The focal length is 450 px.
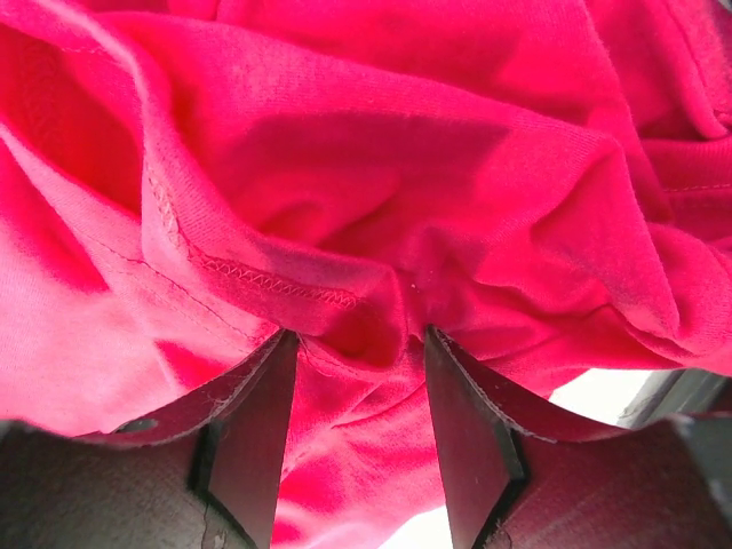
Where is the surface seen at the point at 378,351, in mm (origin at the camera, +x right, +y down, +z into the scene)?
(4, 22, 132)

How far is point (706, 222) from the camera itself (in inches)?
5.00

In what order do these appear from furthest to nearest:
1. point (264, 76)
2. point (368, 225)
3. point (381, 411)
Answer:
1. point (381, 411)
2. point (368, 225)
3. point (264, 76)

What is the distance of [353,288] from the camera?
123mm

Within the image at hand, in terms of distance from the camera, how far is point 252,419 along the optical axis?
0.092 m

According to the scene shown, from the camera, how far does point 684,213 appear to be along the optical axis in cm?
12.7

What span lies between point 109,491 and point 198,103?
0.297 ft

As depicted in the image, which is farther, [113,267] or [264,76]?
[113,267]

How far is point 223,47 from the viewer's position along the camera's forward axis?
103mm

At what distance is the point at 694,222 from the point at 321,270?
10.8cm

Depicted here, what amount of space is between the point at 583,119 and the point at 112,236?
0.132 meters

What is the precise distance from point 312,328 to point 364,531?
0.098 m

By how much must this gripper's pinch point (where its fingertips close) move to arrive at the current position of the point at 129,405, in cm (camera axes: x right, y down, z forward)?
(-8.2, 2.6, 1.0)

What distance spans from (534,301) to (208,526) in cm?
10.3

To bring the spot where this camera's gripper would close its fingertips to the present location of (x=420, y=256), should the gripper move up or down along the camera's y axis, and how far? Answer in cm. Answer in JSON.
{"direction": "up", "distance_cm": 2.6}

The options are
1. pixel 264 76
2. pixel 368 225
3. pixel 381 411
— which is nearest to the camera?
pixel 264 76

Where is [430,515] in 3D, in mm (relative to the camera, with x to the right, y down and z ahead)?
(32, 115, 213)

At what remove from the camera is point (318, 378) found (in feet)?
0.462

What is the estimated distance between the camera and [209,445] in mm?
68

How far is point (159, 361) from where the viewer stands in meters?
0.145

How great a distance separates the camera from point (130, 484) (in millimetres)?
49

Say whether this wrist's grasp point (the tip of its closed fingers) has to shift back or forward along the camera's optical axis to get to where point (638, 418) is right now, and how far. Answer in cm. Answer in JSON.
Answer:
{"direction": "forward", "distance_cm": 3.9}

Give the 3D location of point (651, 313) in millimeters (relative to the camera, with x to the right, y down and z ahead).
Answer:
(75, 10, 115)

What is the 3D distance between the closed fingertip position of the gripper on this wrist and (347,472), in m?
0.052

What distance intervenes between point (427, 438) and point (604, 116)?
11.3cm

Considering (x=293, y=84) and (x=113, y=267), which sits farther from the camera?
(x=113, y=267)

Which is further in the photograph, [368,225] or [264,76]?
[368,225]
